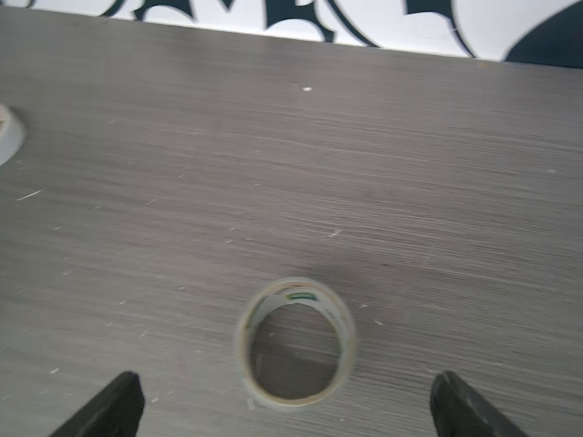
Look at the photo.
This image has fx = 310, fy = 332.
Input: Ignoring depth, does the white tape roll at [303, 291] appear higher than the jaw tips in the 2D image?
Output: Yes.
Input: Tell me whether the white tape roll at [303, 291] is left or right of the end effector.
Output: Right, I think.
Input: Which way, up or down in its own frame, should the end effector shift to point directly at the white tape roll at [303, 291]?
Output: The gripper should go down.
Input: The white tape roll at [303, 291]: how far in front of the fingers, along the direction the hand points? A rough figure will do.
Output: Approx. 14 cm.
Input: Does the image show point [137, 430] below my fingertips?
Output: Yes.
